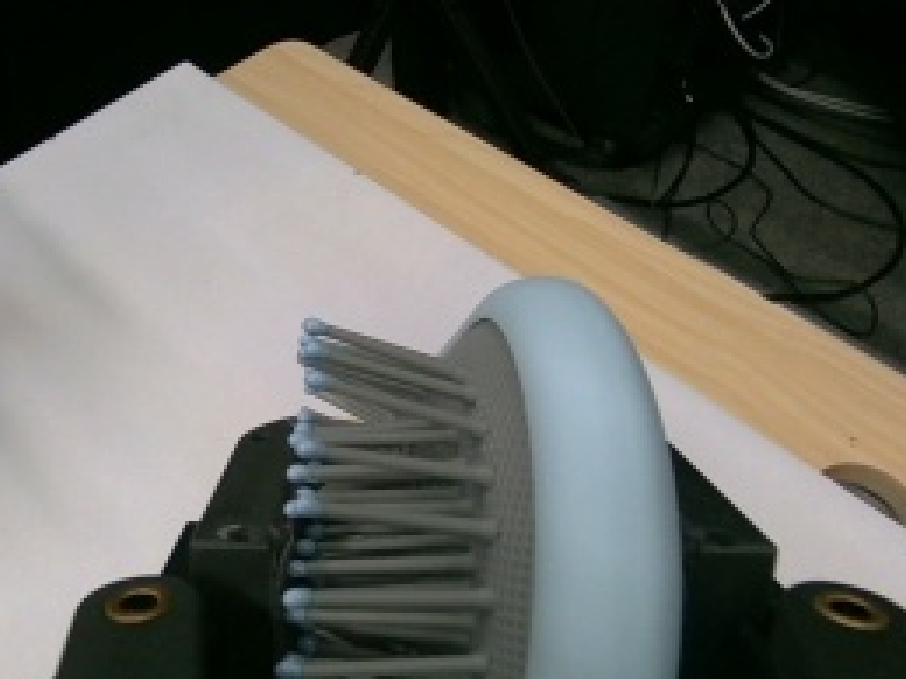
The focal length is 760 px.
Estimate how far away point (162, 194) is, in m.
0.509
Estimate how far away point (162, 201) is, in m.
0.506
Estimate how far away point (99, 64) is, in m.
0.906
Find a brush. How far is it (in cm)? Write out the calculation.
Position in the image: (477, 670)
Edge pixels: (290, 547), (681, 573)
Size in pixels = sqrt((681 - 290)**2 + (573 - 547)**2) = 392 px
Physical size ~ 3.7 cm
Distance = focal length * physical size / size in pixels = 760 * 3.7 / 392 = 7.2 cm
